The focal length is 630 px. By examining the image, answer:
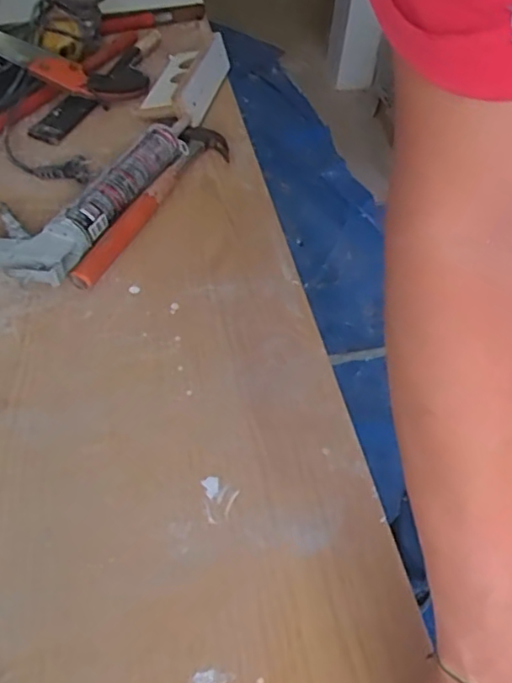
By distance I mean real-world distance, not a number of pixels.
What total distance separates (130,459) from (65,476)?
0.058 m

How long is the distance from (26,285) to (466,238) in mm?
506

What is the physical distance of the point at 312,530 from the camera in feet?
1.818

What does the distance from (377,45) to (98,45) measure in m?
1.277

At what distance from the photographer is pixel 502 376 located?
11.79 inches

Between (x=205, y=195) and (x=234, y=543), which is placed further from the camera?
(x=205, y=195)

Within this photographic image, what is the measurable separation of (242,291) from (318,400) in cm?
16.6

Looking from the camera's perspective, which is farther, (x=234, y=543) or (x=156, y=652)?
(x=234, y=543)

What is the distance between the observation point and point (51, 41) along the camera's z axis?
3.029 ft

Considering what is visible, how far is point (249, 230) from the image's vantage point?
30.90 inches

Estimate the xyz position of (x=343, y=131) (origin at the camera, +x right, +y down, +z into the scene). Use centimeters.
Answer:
(28.5, -68.7, 204.6)

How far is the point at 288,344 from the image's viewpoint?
2.235 feet

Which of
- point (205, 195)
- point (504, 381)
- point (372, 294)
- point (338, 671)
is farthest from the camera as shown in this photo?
point (372, 294)

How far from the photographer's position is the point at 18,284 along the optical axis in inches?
25.68

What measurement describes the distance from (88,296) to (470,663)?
49.4cm

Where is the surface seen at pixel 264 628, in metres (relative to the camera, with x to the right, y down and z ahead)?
(0.007, 0.220, 0.501)

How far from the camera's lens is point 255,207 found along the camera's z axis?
80.8 centimetres

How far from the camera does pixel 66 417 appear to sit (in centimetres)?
59.7

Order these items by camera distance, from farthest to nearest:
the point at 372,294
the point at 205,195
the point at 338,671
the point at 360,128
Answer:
the point at 360,128, the point at 372,294, the point at 205,195, the point at 338,671

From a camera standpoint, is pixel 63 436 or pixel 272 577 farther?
pixel 63 436

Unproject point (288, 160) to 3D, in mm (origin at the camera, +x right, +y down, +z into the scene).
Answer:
(97, -542, 1872)

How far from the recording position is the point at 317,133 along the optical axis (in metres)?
2.032

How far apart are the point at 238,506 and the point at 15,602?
19.1 centimetres
